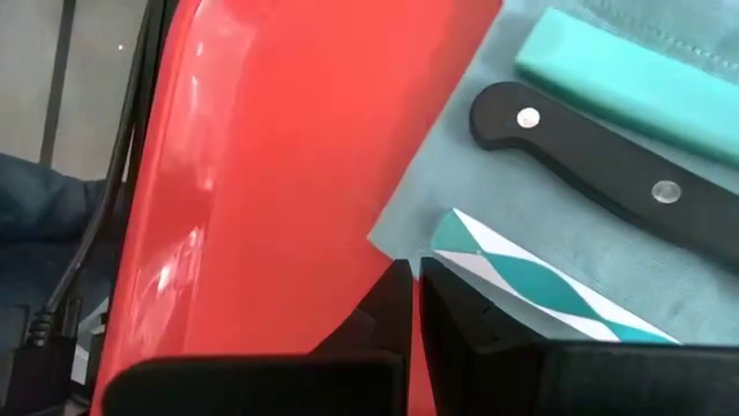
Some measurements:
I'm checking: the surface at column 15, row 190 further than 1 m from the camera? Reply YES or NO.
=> NO.
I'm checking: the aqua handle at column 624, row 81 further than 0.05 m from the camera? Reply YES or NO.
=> YES.
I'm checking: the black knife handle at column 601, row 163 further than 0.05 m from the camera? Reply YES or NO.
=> YES.
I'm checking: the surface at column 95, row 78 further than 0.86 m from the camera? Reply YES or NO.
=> YES.
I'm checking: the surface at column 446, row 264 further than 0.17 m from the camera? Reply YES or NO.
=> NO.
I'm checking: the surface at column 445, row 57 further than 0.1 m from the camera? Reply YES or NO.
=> YES.
